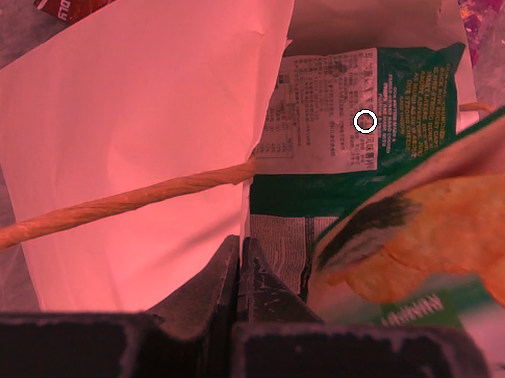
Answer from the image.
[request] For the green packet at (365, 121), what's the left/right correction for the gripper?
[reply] Right: 6.3 cm.
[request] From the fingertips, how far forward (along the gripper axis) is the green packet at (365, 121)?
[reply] Approximately 11.7 cm.
